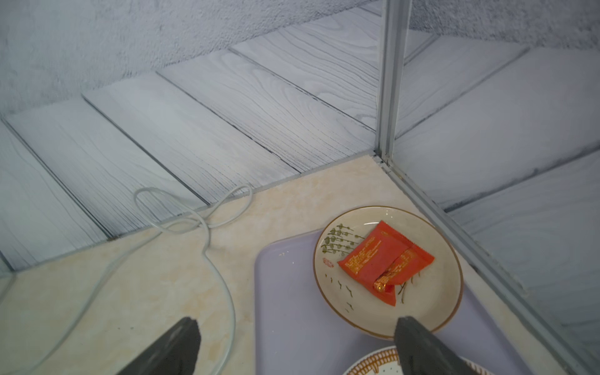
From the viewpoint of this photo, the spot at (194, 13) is 31.8 cm away.
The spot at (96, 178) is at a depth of 40.8 cm.
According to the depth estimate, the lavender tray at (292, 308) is 27.7 cm from the camera.
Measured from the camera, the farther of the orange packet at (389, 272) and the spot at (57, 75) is the spot at (57, 75).
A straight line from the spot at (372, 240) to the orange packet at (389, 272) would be 4.9 cm long.
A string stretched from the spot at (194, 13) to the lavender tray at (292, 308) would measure 42.5 cm.
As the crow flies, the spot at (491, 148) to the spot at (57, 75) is 64.5 cm.
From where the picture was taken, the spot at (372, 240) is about 29.8 cm away.
